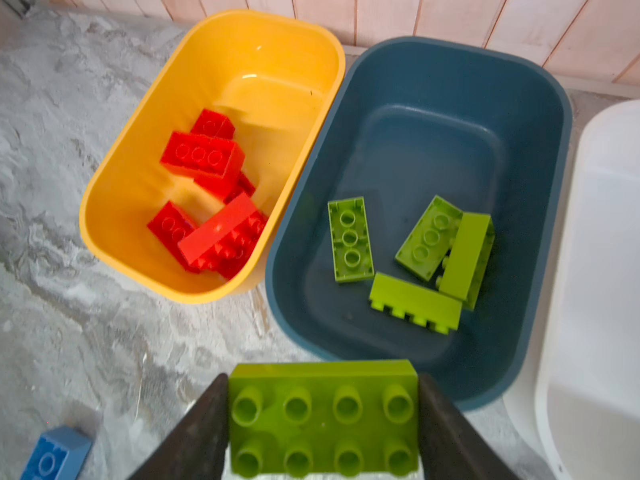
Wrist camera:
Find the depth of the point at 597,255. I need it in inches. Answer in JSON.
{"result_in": 8.5}
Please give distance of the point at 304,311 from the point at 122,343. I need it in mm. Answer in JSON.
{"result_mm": 183}
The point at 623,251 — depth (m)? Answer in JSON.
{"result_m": 0.213}
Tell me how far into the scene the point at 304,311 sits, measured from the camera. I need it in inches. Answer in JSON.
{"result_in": 8.7}
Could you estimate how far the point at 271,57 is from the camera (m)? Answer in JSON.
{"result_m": 0.294}
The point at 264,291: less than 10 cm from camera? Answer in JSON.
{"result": false}
